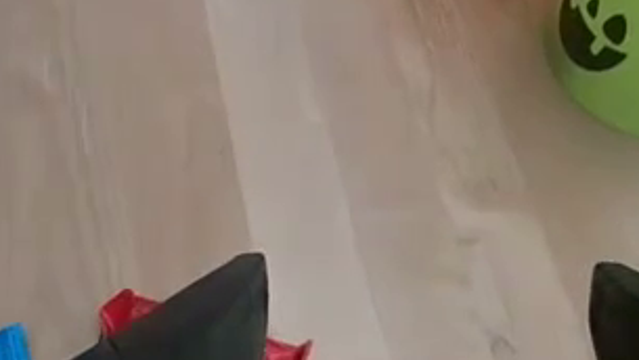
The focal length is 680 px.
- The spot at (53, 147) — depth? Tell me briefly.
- The depth of the spot at (53, 147) is 11.7 inches.
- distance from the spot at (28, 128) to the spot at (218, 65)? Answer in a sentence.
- The real-world distance between the spot at (28, 128) and the spot at (218, 65) is approximately 3.5 inches.
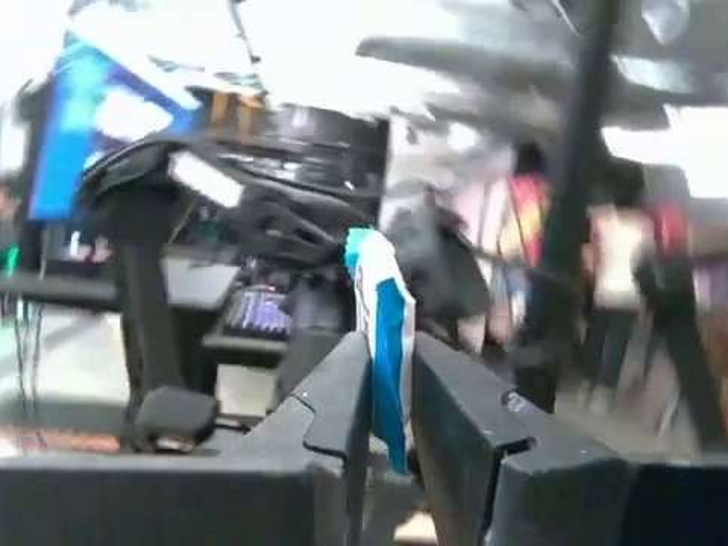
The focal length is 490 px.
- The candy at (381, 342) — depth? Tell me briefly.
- The depth of the candy at (381, 342) is 3.6 inches.
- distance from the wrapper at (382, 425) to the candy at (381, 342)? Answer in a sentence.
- The real-world distance between the wrapper at (382, 425) and the candy at (381, 342) is approximately 0.6 inches.
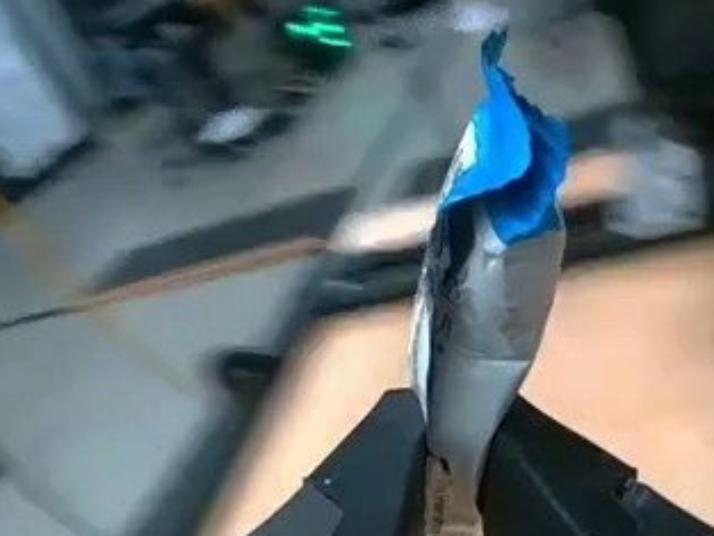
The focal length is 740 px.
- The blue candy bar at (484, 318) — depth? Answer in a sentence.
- The depth of the blue candy bar at (484, 318) is 3.4 inches.
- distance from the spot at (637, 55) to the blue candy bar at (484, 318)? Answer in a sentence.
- The real-world distance between the spot at (637, 55) and the blue candy bar at (484, 318) is approximately 17.1 inches.
